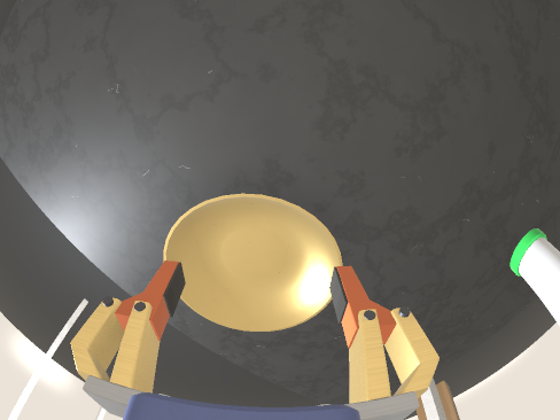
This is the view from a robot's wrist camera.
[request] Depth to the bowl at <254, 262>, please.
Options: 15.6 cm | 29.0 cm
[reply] 29.0 cm
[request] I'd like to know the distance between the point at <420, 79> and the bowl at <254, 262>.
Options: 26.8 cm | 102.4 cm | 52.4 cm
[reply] 26.8 cm
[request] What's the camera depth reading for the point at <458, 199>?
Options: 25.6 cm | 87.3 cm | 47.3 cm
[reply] 25.6 cm
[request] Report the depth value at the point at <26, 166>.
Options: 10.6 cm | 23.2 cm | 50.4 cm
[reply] 23.2 cm
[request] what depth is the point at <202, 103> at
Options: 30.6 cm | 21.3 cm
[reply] 21.3 cm
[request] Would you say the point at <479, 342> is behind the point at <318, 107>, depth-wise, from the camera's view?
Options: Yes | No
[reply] Yes
